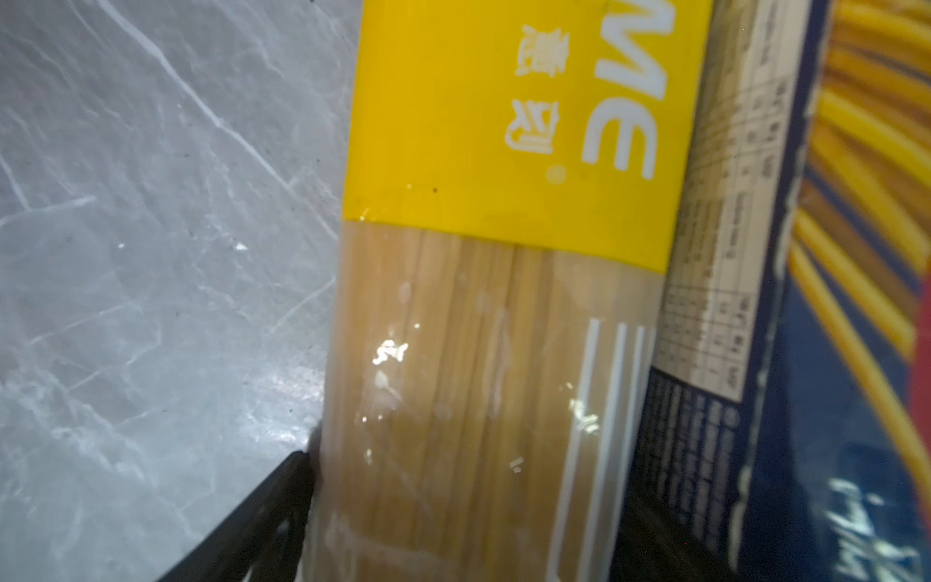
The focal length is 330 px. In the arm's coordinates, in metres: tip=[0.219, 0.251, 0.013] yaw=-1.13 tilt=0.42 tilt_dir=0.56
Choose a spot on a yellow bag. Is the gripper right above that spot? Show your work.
Yellow bag: at (503, 127)
Going straight down, the gripper lands at: (450, 468)
Gap right in the image ≈ 0.012 m
Gap up in the image ≈ 0.079 m
Image right, in the arm's axes = (cos(yaw), sin(yaw)) = (cos(-1.13), sin(-1.13)) = (0.427, -0.904)
Image up, in the arm's axes = (-sin(yaw), cos(yaw)) = (0.904, 0.427)
Move = gap right × image right + gap up × image up = 0.012 × (0.427, -0.904) + 0.079 × (0.904, 0.427) = (0.077, 0.023) m
Target = tip + move = (0.219, 0.251) + (0.077, 0.023) = (0.296, 0.274) m
Distance to move = √(0.077² + 0.023²) = 0.080 m
Lined up (within 0.02 m)? 0.080 ≥ 0.02, so no
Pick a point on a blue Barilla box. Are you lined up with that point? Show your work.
Blue Barilla box: at (830, 352)
Going straight down, the gripper lands at: (450, 468)
Gap right in the image ≈ 0.066 m
Gap up in the image ≈ 0.041 m
Image right, in the arm's axes = (cos(yaw), sin(yaw)) = (cos(-1.13), sin(-1.13)) = (0.427, -0.904)
Image up, in the arm's axes = (-sin(yaw), cos(yaw)) = (0.904, 0.427)
Move = gap right × image right + gap up × image up = 0.066 × (0.427, -0.904) + 0.041 × (0.904, 0.427) = (0.065, -0.042) m
Target = tip + move = (0.219, 0.251) + (0.065, -0.042) = (0.284, 0.209) m
Distance to move = √(0.065² + (-0.042)²) = 0.077 m
Lined up (within 0.02 m)? 0.077 ≥ 0.02, so no
